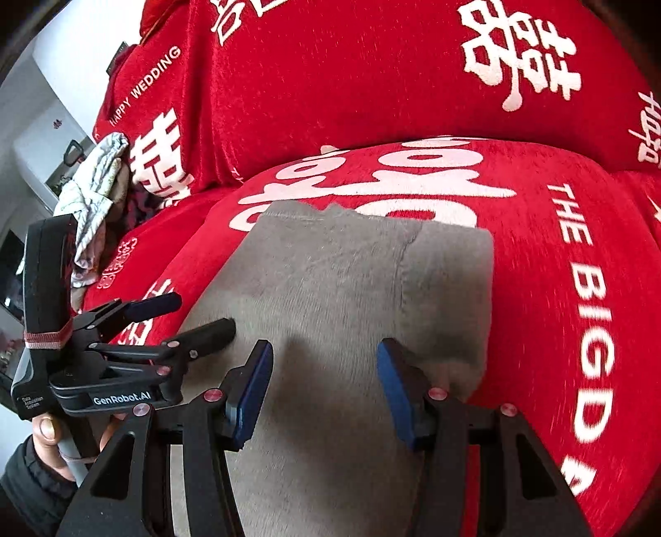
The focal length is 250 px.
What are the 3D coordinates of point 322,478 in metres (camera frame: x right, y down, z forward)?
(-0.001, 0.089, 0.090)

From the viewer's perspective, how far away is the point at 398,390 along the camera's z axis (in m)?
0.08

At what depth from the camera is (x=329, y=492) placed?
8.5cm

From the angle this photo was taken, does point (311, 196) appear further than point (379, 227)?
Yes

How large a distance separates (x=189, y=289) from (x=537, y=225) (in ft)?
1.22

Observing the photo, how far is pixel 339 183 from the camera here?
0.30 meters

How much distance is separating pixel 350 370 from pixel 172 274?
330mm

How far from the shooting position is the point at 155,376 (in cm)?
9.3

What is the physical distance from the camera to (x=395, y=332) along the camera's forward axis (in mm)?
120

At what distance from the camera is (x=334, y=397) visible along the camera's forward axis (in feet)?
0.37

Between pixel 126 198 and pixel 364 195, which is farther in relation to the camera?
pixel 126 198

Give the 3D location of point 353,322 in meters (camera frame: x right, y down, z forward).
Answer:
(0.015, 0.021, 0.132)

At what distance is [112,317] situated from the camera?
14.9 centimetres

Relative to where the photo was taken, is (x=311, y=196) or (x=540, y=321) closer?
(x=540, y=321)

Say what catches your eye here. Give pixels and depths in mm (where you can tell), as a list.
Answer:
- grey garment (351, 298): 141 mm
- white wall (54, 83)

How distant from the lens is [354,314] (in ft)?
0.44

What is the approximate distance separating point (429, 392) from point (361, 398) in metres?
0.04

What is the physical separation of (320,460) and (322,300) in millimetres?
89
